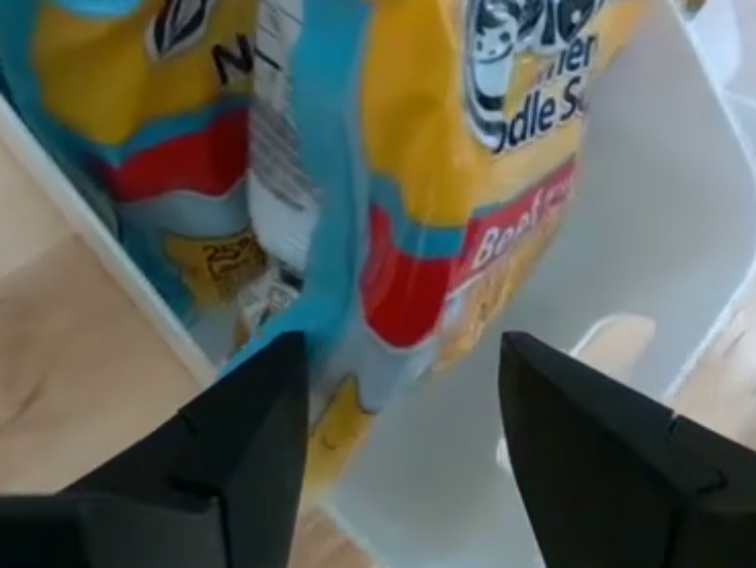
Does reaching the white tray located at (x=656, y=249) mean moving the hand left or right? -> right
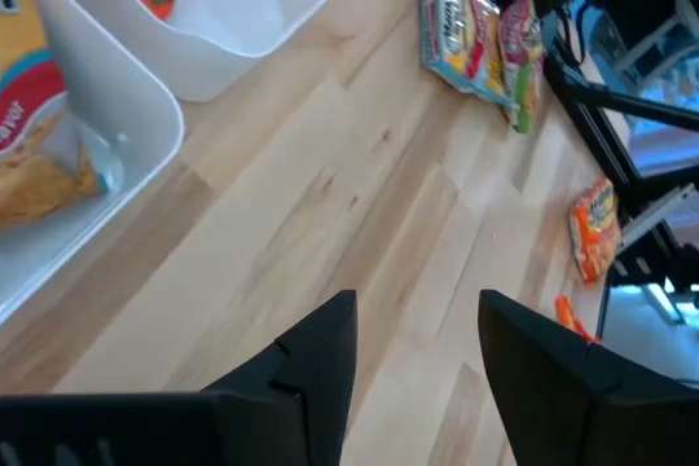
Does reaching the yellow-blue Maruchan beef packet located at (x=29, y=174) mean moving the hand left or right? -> left
